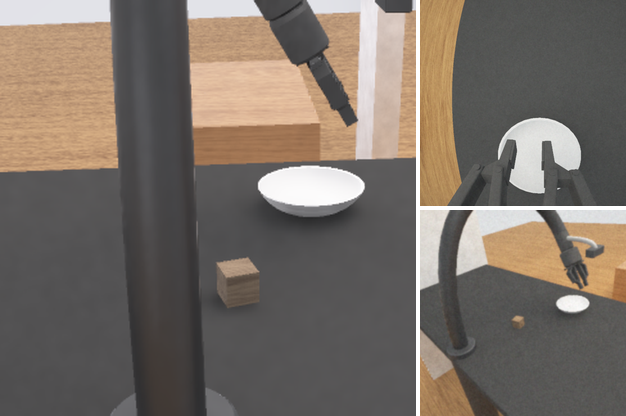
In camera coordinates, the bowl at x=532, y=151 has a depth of 21.0 cm.
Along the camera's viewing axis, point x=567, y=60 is 20.6 cm out.
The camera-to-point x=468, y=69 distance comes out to 22.4 cm.
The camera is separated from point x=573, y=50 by 20.4 cm.
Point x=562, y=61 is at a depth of 20.6 cm.
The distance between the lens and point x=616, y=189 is 19.7 cm.
